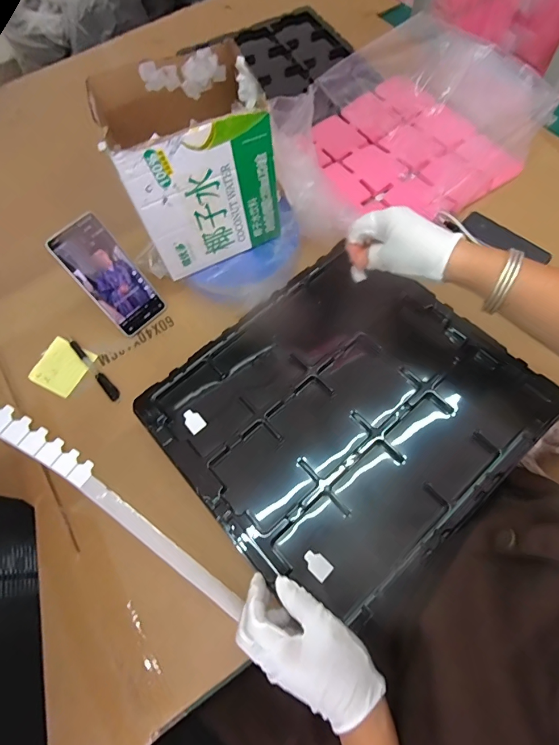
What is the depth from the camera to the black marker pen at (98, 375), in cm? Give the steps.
Opposite edges: (73, 339), (118, 400)
Real size across the line of sight ≈ 10.9 cm
Size in pixels = √((118 - 73)² + (400 - 339)²) = 76 px
Focal length ≈ 410 px
Distance = focal length · real size / size in pixels = 410 · 10.9 / 76 = 58.8 cm
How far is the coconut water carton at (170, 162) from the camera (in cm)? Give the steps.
Opposite edges: (147, 61), (231, 258)
Real size across the line of sight ≈ 28.7 cm
Size in pixels = √((231 - 147)² + (258 - 61)²) = 214 px
Distance = focal length · real size / size in pixels = 410 · 28.7 / 214 = 55.0 cm
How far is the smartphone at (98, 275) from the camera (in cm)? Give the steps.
Opposite edges: (66, 226), (150, 322)
Real size across the line of sight ≈ 18.0 cm
Size in pixels = √((150 - 66)² + (322 - 226)²) = 128 px
Distance = focal length · real size / size in pixels = 410 · 18.0 / 128 = 57.7 cm
